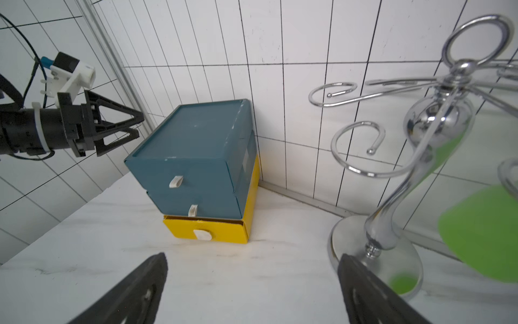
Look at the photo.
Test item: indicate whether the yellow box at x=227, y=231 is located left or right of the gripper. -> left
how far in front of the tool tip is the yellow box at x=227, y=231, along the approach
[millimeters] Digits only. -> 221
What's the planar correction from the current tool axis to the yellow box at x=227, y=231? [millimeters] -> left: 57 / down: 207
